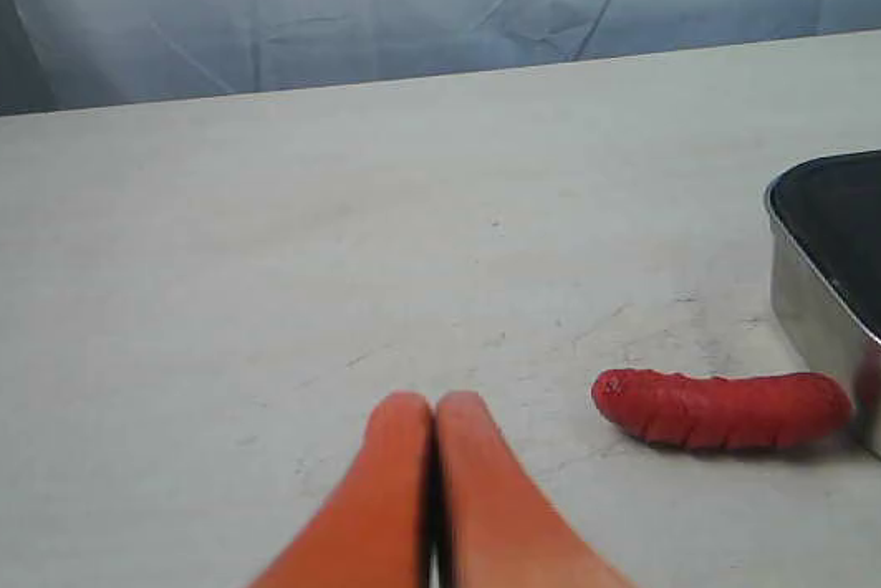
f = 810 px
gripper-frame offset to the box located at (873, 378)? right: 167 mm; down: 85 mm; forward: 170 mm
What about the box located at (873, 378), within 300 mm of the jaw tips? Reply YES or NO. YES
